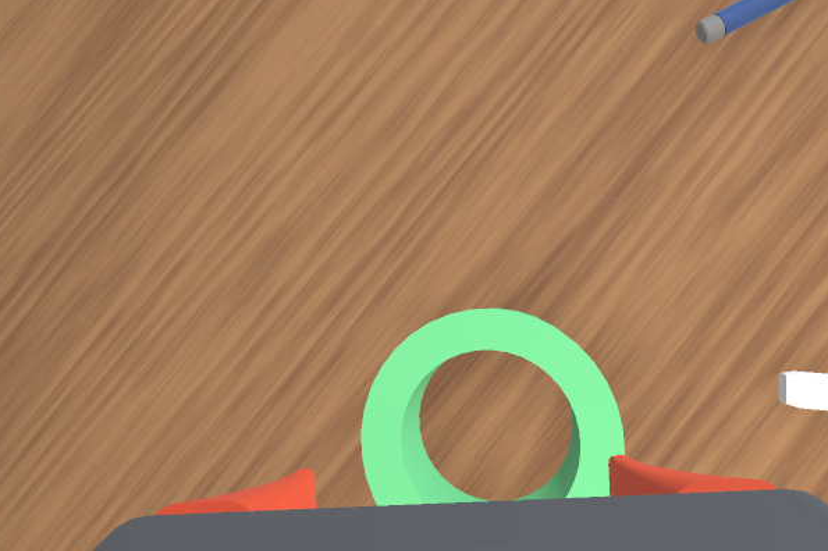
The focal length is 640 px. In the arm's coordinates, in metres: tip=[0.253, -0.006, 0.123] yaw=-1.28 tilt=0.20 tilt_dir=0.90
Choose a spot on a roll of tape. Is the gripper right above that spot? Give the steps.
Roll of tape: at (450, 336)
Where the gripper would land: (493, 397)
Offset right in the image ≈ -0.014 m
Offset up in the image ≈ 0.033 m
Image right, in the arm's axes = (cos(yaw), sin(yaw)) = (cos(-1.28), sin(-1.28)) = (0.287, -0.958)
Image up, in the arm's axes = (-sin(yaw), cos(yaw)) = (0.958, 0.287)
Move = offset right * image right + offset up * image up = -0.014 * (0.287, -0.958) + 0.033 * (0.958, 0.287) = (0.028, 0.023) m
Target = tip + move = (0.253, -0.006) + (0.028, 0.023) = (0.281, 0.017) m
Length of the move = sqrt(0.028^2 + 0.023^2) = 0.036 m
Lined up (within 0.02 m)? 0.036 >= 0.02, so no
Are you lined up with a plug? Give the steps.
Plug: at (820, 391)
Where the gripper would land: (493, 397)
Offset right in the image ≈ 0.148 m
Offset up in the image ≈ 0.000 m
Image right, in the arm's axes = (cos(yaw), sin(yaw)) = (cos(-1.28), sin(-1.28)) = (0.287, -0.958)
Image up, in the arm's axes = (-sin(yaw), cos(yaw)) = (0.958, 0.287)
Move = offset right * image right + offset up * image up = 0.148 * (0.287, -0.958) + 0.000 * (0.958, 0.287) = (0.042, -0.142) m
Target = tip + move = (0.253, -0.006) + (0.042, -0.142) = (0.295, -0.148) m
Length of the move = sqrt(0.042^2 + (-0.142)^2) = 0.148 m
Lined up (within 0.02 m)? 0.148 >= 0.02, so no
